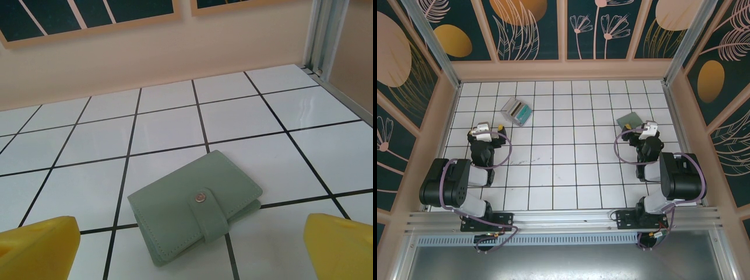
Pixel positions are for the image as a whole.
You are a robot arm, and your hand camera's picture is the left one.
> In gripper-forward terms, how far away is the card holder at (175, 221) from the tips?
Roughly 7.9 cm ahead of the tips.
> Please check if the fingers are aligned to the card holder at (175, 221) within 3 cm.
no
